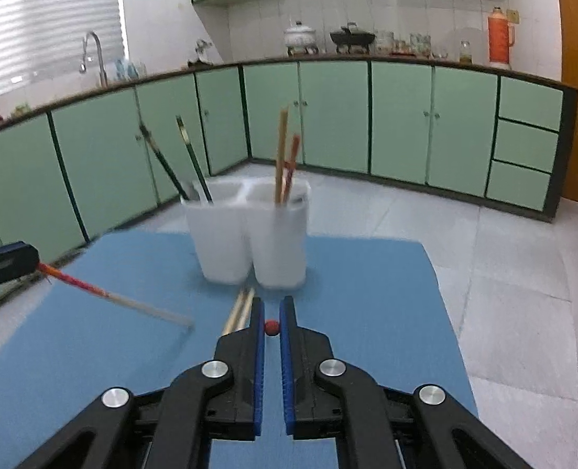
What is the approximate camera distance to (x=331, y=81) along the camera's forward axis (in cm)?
173.5

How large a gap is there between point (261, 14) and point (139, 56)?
1094 millimetres

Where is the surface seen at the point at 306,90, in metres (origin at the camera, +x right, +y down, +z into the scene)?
(0.115, -0.891, 1.854)

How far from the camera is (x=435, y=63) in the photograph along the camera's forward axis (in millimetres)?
1360

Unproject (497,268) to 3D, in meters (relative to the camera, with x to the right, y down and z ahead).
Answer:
(0.870, 0.147, 1.137)

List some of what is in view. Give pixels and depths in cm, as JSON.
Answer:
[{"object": "blue mat", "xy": [355, 281], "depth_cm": 41.1}, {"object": "white two-compartment holder", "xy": [253, 234], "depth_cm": 36.9}]

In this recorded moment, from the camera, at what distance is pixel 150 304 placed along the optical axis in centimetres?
38.5

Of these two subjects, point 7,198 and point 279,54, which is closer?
point 7,198

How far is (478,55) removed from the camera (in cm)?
158.5

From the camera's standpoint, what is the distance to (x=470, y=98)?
135.1 centimetres

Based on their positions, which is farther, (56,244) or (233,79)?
(233,79)

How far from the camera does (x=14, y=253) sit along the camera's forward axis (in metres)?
0.138

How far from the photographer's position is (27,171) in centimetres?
104.2

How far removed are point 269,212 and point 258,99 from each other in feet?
6.422

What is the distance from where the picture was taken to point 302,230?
364 mm

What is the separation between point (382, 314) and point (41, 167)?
57.62 inches

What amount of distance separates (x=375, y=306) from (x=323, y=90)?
171.9 cm
